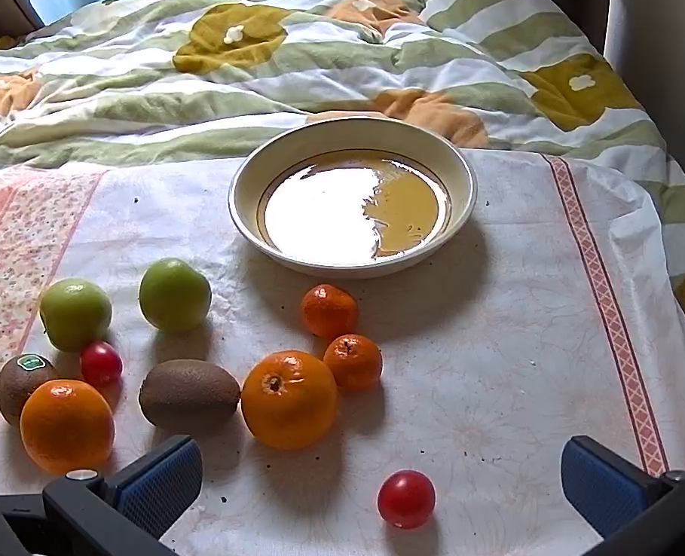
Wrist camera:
How much farther away does the spot at pixel column 273, row 349 sit than the spot at pixel column 104, row 444? Answer in cm.
=> 7.1
Give the depth of the spot at pixel column 215, row 217 relative to the camera. Answer in cm.
=> 48.8
Is the spot at pixel column 320, row 450 nearer to the camera than the spot at pixel column 532, row 89, or the other way round?
=> spot at pixel column 320, row 450
